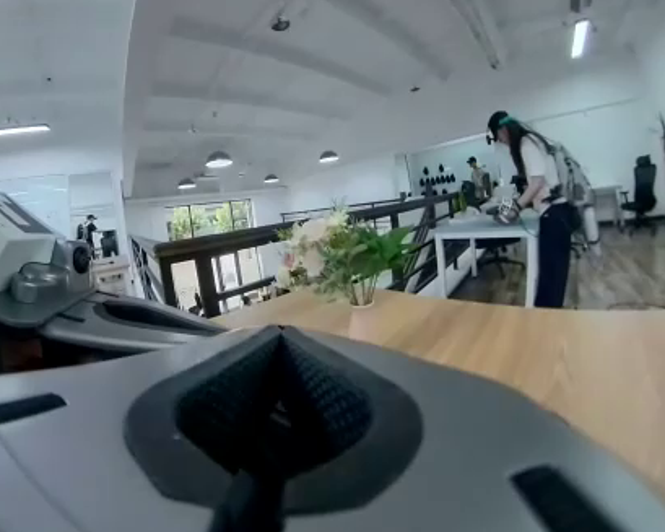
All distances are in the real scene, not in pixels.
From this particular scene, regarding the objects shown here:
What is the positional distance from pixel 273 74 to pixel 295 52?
0.623 metres

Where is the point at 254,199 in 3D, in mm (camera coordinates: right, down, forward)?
(-1934, -1639, 5726)

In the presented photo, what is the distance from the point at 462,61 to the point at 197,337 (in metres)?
5.972

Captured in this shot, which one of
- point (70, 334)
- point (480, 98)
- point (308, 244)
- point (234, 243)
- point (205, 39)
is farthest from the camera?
point (480, 98)

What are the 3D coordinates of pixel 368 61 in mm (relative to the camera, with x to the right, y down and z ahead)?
(827, -3621, 3514)

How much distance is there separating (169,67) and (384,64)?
3.862 metres

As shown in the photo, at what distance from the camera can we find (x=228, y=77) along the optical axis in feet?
10.065

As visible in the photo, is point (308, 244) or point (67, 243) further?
point (308, 244)

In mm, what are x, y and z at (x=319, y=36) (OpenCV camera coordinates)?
(-34, -3333, 2642)

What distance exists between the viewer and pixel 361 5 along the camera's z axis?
2.105 metres

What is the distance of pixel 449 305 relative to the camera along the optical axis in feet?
2.284

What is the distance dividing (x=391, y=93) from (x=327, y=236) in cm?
614.7

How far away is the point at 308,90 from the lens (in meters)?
4.133

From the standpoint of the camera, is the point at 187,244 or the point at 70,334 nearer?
the point at 70,334

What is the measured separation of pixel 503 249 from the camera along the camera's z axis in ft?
9.542

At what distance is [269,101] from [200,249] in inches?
186.99

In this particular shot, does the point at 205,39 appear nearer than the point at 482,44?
Yes

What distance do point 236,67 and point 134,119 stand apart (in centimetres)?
238.8

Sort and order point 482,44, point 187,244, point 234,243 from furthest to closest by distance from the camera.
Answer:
point 482,44 > point 234,243 > point 187,244

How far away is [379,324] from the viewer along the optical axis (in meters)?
0.654

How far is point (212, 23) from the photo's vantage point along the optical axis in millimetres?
1864

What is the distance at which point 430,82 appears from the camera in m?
4.551

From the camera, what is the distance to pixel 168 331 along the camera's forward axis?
4.46 inches
